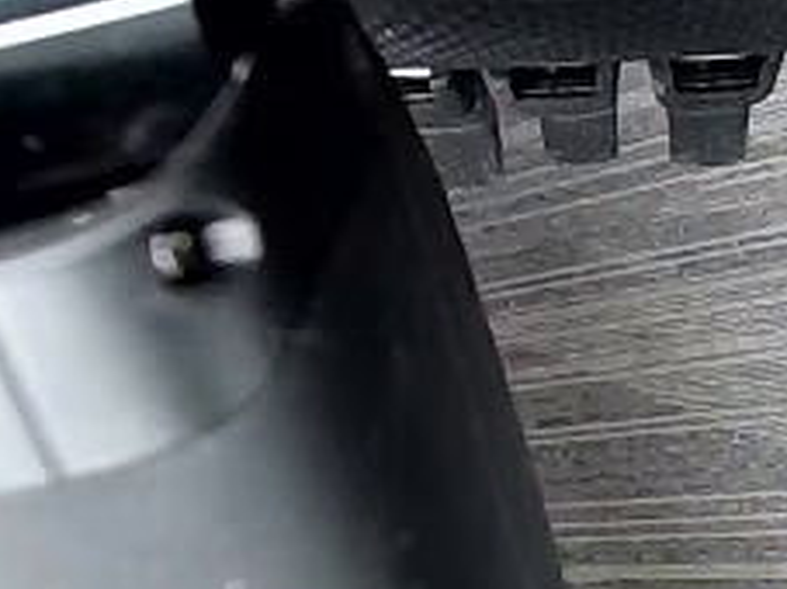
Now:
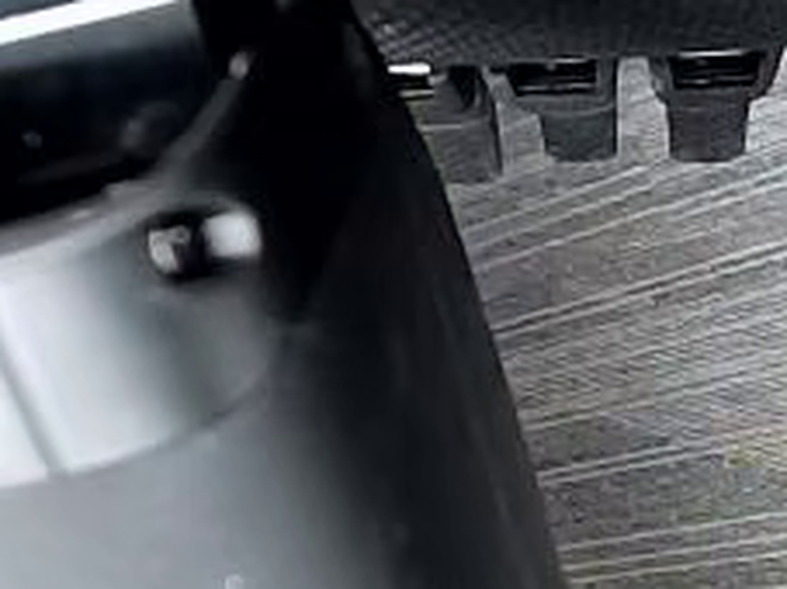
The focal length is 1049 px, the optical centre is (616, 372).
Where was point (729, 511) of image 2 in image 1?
[734, 485]
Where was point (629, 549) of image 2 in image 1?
[631, 513]
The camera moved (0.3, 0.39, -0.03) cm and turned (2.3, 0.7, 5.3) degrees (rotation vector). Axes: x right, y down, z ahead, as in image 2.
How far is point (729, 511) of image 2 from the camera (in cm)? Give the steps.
Match in image 1: (734, 485)
Lens distortion: small
Without the rotation = (734, 485) rotated by (-2.3, -0.7, -5.3) degrees = (734, 517)
Shift in y = 517 - 511 = 6 px, too small to triangulate
Estimated depth ~ 71.2 cm
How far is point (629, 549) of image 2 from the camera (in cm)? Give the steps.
Match in image 1: (631, 513)
Lens distortion: small
Without the rotation = (631, 513) rotated by (-2.3, -0.7, -5.3) degrees = (633, 555)
Shift in y = 555 - 549 = 6 px, too small to triangulate
Estimated depth ~ 75.4 cm
